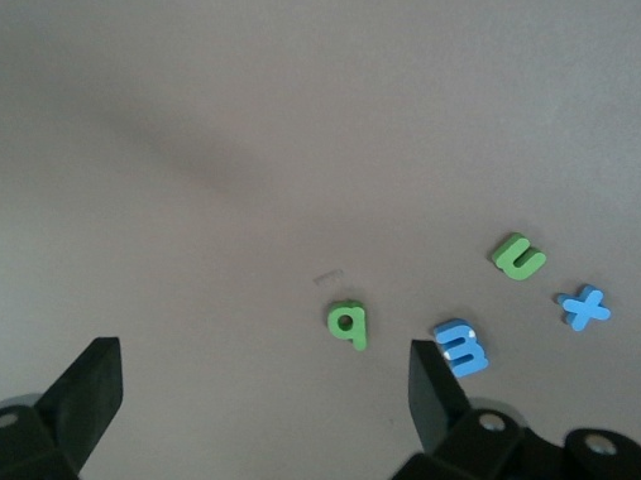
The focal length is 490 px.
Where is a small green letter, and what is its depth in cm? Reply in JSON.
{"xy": [347, 315], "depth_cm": 32.6}
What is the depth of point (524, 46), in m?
0.273
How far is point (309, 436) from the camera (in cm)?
35.3
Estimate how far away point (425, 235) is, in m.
0.307
